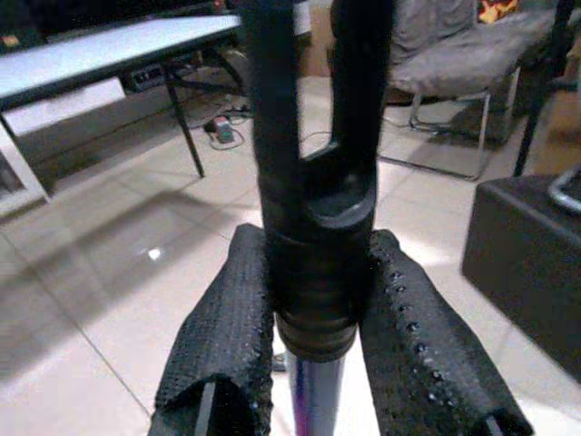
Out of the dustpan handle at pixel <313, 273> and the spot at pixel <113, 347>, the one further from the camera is the spot at pixel <113, 347>.
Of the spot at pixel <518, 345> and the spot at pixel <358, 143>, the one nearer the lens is the spot at pixel <358, 143>.
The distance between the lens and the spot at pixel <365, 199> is 2.8 in.
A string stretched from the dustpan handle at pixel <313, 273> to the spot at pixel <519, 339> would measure 38.4 in.
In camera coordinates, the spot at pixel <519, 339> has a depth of 33.5 in.
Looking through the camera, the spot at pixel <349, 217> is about 2.6 in away.
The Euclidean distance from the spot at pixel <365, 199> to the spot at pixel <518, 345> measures 38.0 in.
